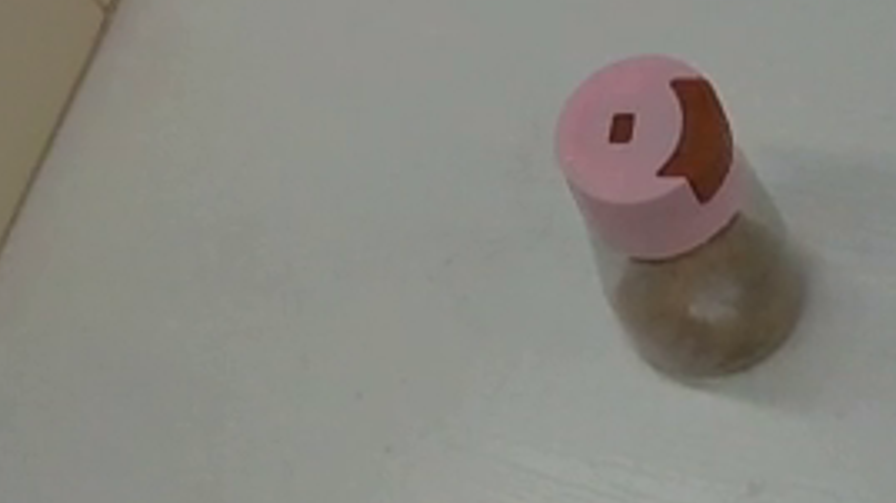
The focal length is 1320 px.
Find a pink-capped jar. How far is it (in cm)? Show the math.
Location: (697, 258)
Edge pixels: (601, 255), (753, 179)
Span in the image = √((753 − 601)² + (255 − 179)²) = 170 px
Real span ≈ 4.8 cm
Depth = focal length × real span / span in the image = 1320 × 4.8 / 170 = 37.3 cm
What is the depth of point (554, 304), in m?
0.46
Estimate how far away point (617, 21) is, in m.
0.50
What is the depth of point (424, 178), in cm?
49.8
